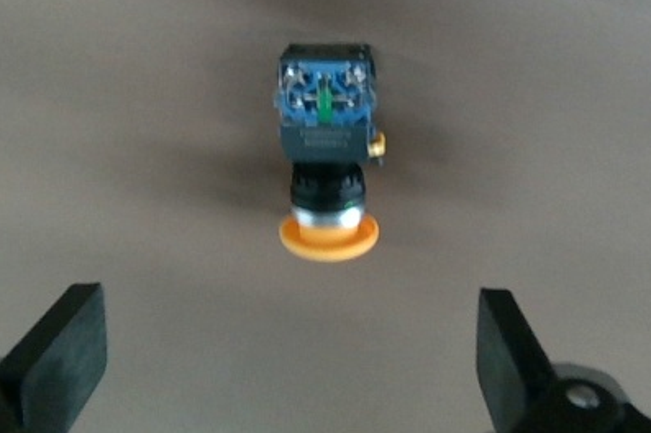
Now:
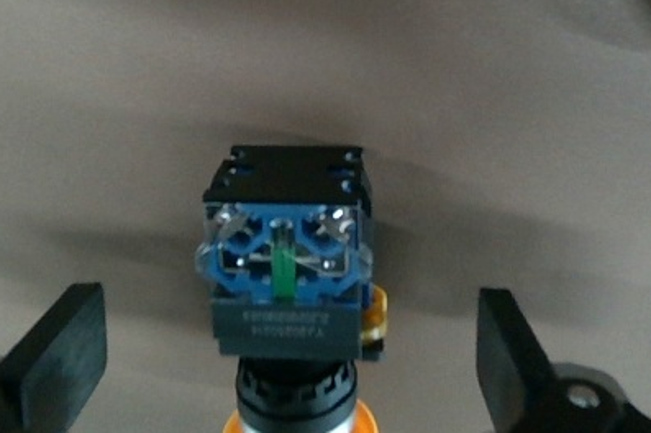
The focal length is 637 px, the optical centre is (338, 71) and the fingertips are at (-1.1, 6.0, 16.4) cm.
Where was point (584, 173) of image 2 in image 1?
[505, 61]
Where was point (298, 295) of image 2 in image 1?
[333, 121]
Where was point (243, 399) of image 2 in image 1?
[296, 193]
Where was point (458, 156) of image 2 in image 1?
[428, 50]
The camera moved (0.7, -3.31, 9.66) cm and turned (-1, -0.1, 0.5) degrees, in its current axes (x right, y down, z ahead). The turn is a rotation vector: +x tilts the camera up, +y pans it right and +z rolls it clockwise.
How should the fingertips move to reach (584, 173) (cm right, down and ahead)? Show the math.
Same point in image 1: (505, 61)
Lens distortion: small
Corrected for the turn = (505, 61) rotated by (1, 0.1, -0.5) degrees = (506, 48)
Parallax in y = 48 − 173 = -125 px
Pixels from centre = 48 − 71 = -23 px
Depth = (focal length × move down − pixels from centre × move ahead) ÷ parallax = (637 × (-3.31) − (-23) × 9.66) ÷ (-125) = (-2108.47 − (-222.18)) ÷ (-125) = -1886.29 ÷ (-125) = 15.1 cm
Right of the camera = (x − centre x) × depth ÷ focal length = (584 − 338) × 15.1 ÷ 637 = 5.8 cm
Down from the camera = (y − centre y) × depth ÷ focal length = (173 − 71) × 15.1 ÷ 637 = 2.4 cm
From the fingertips = (right, down, depth) − fingertips = (5.8, 2.4, 15.1) − (-1.1, 6.0, 16.4) = (6.9, -3.6, -1.3) cm
Between the fingers? no
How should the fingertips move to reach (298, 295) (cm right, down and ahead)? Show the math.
Same point in image 1: (333, 121)
Lens distortion: small
Corrected for the turn = (333, 121) rotated by (1, 0.1, -0.5) degrees = (335, 110)
Parallax in y = 110 − 295 = -185 px
Pixels from centre = 110 − 71 = 39 px
Depth = (focal length × move down − pixels from centre × move ahead) ÷ parallax = (637 × (-3.31) − 39 × 9.66) ÷ (-185) = (-2108.47 − 376.74) ÷ (-185) = -2485.21 ÷ (-185) = 13.4 cm
Right of the camera = (x − centre x) × depth ÷ focal length = (298 − 338) × 13.4 ÷ 637 = -0.8 cm
Down from the camera = (y − centre y) × depth ÷ focal length = (295 − 71) × 13.4 ÷ 637 = 4.7 cm
From the fingertips = (right, down, depth) − fingertips = (-0.8, 4.7, 13.4) − (-1.1, 6.0, 16.4) = (0.3, -1.3, -3.0) cm
Between the fingers? maybe
